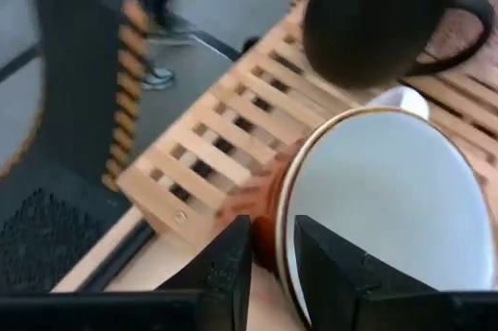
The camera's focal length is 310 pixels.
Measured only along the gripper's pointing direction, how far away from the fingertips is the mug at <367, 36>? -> roughly 5.6 inches
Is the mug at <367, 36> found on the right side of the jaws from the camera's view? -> yes
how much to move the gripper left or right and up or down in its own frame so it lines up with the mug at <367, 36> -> 3.0 inches to the right; 2.9 inches up
